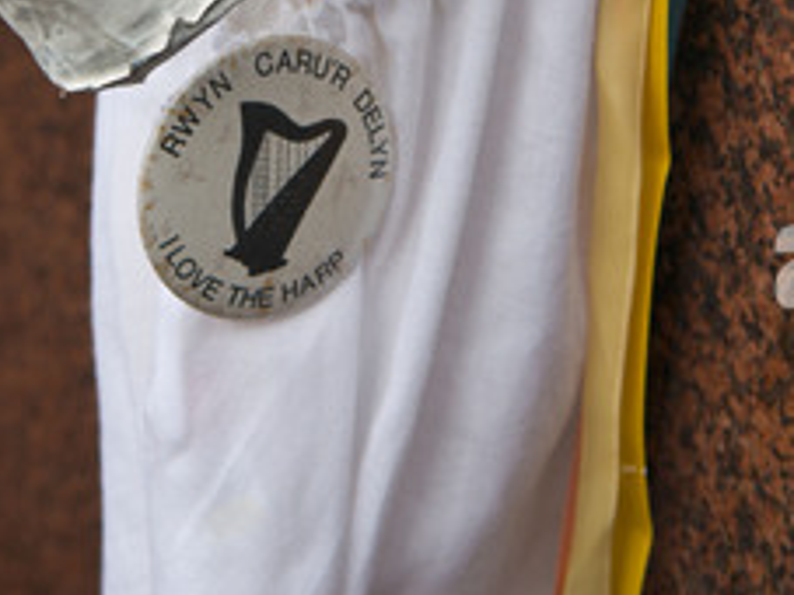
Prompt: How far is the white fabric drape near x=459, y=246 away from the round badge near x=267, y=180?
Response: About 0.057 meters

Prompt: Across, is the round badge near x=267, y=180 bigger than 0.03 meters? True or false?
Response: True

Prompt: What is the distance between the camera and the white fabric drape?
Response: About 0.786 meters

